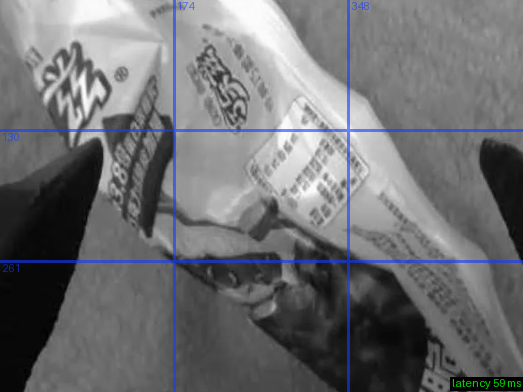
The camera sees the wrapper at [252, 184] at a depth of 5.1 inches.
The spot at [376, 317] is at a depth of 4.9 inches.
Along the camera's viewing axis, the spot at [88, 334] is 6.3 inches out.
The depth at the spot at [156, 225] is 5.1 inches.
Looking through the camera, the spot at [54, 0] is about 4.8 inches away.
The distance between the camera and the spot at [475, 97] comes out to 6.2 inches.
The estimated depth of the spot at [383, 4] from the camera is 6.4 inches.
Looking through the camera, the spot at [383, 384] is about 5.0 inches away.
